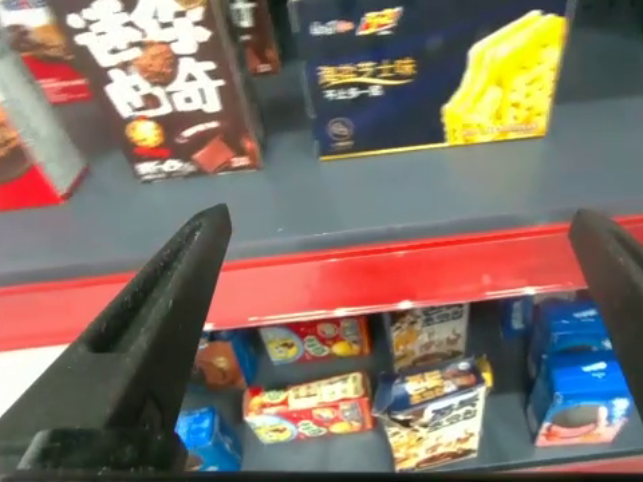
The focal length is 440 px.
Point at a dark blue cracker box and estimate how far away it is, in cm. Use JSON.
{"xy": [440, 74], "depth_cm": 26.1}
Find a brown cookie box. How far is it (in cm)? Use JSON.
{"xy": [158, 87], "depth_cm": 23.4}
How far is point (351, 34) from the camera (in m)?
0.242
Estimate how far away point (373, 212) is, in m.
0.253
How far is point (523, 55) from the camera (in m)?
0.254
